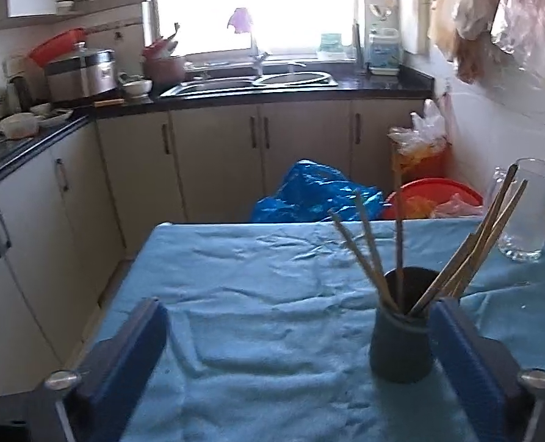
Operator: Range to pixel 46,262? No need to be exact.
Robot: 113 cm.
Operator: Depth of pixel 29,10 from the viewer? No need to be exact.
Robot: 116 cm.
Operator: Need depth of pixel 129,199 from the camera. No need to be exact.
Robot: 165 cm.
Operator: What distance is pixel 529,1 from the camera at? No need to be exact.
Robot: 52 cm.
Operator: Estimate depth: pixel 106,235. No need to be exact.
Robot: 161 cm.
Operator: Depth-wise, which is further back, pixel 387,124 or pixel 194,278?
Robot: Pixel 387,124.
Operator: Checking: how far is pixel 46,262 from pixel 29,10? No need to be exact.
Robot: 106 cm.
